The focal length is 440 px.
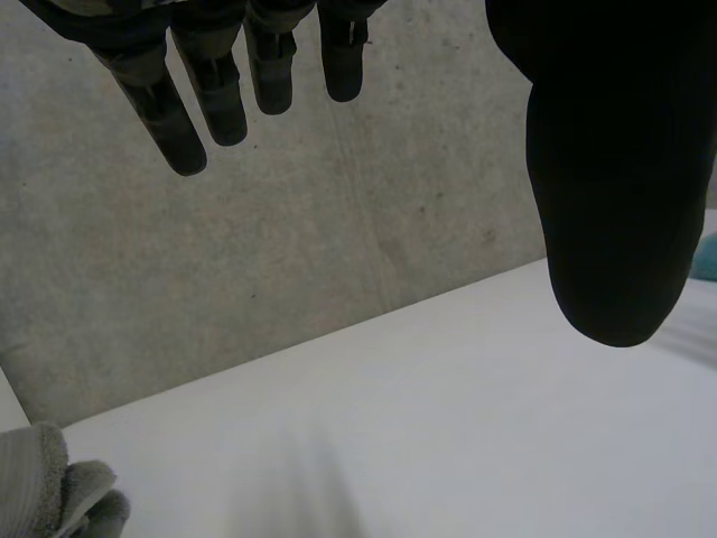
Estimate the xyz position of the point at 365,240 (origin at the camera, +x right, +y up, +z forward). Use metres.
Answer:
(0.010, 0.053, 0.729)

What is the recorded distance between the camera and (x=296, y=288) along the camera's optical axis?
2.339ft

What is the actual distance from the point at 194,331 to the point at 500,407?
474 mm

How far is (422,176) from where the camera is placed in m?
0.734

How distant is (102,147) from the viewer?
0.606 m

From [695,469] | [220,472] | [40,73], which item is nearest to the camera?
[695,469]

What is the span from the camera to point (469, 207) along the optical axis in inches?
30.21

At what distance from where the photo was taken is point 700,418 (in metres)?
0.336

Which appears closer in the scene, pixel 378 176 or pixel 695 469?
pixel 695 469

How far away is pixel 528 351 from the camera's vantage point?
19.87 inches

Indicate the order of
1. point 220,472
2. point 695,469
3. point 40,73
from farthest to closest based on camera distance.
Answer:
point 40,73, point 220,472, point 695,469

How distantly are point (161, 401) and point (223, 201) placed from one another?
31.1 cm

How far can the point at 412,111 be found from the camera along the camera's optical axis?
0.711 metres

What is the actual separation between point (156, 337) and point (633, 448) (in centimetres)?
62.1

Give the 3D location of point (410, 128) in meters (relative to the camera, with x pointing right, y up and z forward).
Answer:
(0.083, 0.235, 0.715)

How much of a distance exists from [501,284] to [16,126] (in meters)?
0.745

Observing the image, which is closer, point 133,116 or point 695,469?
point 695,469

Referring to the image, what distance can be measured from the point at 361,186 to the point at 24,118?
1.545 ft

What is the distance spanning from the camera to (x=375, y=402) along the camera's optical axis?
487 mm

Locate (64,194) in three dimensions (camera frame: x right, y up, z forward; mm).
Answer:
(-409, 108, 604)

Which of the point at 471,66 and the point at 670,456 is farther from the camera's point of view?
the point at 471,66

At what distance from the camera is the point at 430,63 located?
2.311 ft

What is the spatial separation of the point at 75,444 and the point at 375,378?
41.2cm
